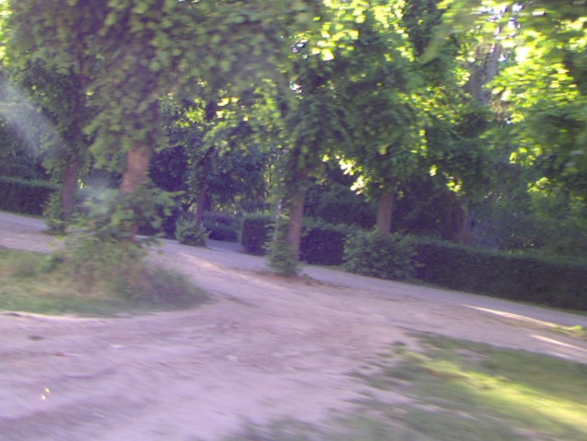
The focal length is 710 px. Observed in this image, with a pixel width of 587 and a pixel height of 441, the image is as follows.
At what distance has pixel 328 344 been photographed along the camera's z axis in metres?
9.07

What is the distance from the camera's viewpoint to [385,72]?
16.1m

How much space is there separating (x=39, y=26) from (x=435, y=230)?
23.1 meters

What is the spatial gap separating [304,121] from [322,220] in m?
15.7

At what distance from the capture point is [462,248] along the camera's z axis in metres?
27.4

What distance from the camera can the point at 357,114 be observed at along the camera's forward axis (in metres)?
15.8

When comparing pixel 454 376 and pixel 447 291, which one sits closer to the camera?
pixel 454 376

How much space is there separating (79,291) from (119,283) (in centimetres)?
57

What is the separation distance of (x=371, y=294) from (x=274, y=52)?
8.17 metres

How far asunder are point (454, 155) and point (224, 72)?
14293 mm

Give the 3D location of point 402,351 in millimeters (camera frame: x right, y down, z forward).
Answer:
(1282, 1516, 8892)

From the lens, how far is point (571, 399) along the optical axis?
7.47 m

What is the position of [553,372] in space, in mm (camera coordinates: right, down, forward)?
(2999, 1712, 8959)

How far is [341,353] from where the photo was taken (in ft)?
28.5

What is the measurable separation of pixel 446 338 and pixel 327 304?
3.40 meters

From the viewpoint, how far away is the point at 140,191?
417 inches

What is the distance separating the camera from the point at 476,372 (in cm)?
835

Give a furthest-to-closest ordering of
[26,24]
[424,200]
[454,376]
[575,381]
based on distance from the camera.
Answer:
[424,200]
[26,24]
[575,381]
[454,376]

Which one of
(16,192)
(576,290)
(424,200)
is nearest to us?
(576,290)

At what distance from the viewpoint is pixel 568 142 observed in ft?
44.4

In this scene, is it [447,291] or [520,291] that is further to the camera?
[520,291]

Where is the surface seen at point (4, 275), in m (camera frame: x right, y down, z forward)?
(-4.22, 0.78, 9.84)

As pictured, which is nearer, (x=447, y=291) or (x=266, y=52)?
(x=266, y=52)
